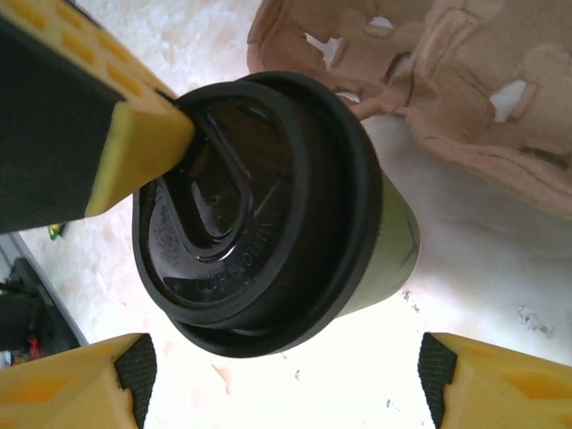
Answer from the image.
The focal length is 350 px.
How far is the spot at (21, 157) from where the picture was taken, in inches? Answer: 2.9
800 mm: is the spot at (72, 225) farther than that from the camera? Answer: No
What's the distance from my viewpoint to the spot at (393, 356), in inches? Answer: 7.0
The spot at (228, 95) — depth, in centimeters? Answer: 10.2
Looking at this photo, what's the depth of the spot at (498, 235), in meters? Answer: 0.162
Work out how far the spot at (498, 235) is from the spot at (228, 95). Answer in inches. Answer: 5.4
